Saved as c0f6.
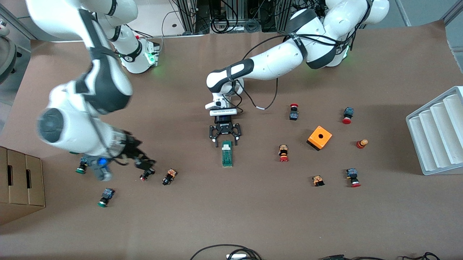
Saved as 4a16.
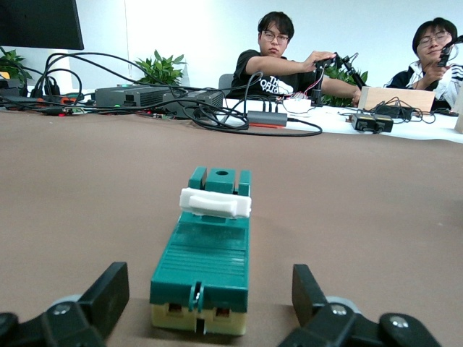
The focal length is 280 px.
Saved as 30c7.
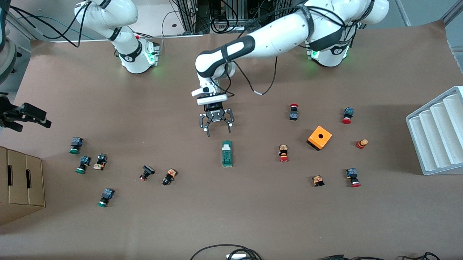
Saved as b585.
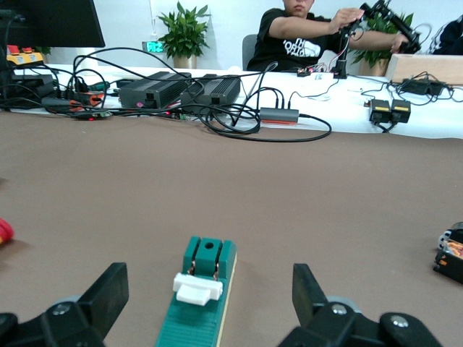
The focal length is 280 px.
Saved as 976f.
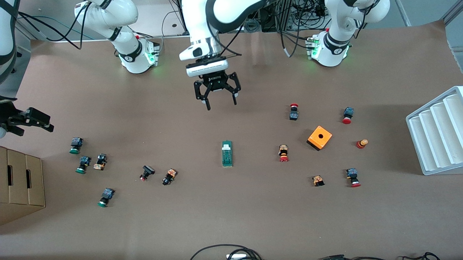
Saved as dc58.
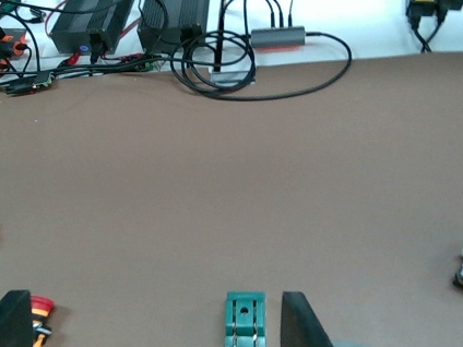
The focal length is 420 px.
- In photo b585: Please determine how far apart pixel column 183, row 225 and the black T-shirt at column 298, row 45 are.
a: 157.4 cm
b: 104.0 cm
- a
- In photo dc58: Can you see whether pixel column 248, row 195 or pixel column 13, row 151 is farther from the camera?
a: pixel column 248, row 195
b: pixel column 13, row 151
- b
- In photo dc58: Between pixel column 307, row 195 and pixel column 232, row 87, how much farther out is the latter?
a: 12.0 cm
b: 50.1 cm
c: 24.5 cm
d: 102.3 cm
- a
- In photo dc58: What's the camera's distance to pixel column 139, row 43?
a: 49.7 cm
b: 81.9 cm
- b
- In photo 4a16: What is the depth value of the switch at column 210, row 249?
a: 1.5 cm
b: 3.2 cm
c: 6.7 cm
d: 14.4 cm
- d
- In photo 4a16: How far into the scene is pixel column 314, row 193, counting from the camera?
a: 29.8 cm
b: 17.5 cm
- a
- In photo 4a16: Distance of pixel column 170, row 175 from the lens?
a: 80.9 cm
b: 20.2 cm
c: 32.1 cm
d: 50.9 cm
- c
